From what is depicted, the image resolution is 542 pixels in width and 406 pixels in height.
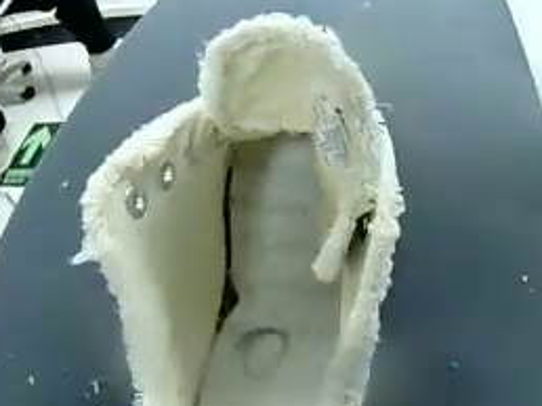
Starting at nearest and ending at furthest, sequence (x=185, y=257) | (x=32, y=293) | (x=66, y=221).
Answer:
(x=185, y=257)
(x=32, y=293)
(x=66, y=221)

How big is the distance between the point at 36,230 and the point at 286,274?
0.159 meters

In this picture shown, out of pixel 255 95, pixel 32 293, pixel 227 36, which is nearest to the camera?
pixel 227 36

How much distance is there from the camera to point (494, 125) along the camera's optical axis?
0.290 m

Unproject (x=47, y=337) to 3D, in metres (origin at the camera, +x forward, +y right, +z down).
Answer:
(0.206, -0.121, 0.064)

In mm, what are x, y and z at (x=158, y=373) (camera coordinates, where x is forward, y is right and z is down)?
(144, -41, 57)

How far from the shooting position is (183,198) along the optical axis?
0.172 metres

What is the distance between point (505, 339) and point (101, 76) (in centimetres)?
34.2

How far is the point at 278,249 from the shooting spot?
0.220m

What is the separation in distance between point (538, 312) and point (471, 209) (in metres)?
0.073

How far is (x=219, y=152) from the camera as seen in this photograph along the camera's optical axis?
0.638ft

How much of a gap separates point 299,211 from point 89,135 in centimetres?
16.6

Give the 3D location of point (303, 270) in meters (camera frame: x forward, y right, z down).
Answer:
(0.213, 0.016, 0.033)

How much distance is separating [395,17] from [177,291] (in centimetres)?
33.2

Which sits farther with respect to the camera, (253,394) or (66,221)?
(66,221)

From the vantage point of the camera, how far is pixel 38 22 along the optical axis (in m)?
1.761

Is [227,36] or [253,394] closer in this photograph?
[227,36]

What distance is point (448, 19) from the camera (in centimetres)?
38.1

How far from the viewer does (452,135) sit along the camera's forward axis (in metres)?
0.282

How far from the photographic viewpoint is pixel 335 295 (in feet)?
0.667

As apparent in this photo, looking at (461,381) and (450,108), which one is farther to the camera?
(450,108)

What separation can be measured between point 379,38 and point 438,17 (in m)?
0.083

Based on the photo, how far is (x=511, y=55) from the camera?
1.145 ft
